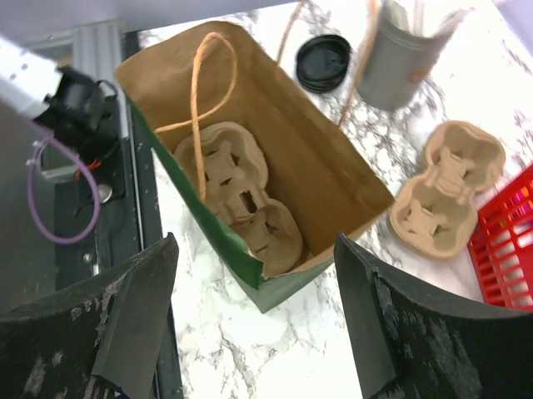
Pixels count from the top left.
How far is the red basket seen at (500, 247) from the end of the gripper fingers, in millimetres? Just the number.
379
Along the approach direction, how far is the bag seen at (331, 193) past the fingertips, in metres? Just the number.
0.13
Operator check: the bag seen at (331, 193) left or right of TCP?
right
